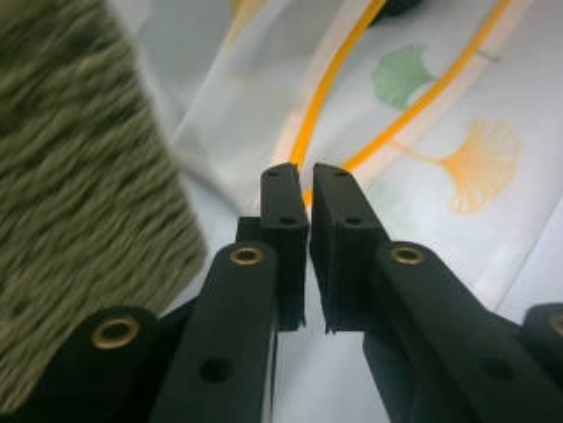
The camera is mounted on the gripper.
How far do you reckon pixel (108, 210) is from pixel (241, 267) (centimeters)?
5.8 centimeters.
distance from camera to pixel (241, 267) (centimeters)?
7.2 centimeters.
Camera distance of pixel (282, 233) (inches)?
3.4 inches.
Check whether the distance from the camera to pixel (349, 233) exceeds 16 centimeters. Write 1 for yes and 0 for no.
0
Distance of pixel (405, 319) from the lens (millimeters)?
61 millimeters.
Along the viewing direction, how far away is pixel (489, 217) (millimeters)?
169 millimeters.
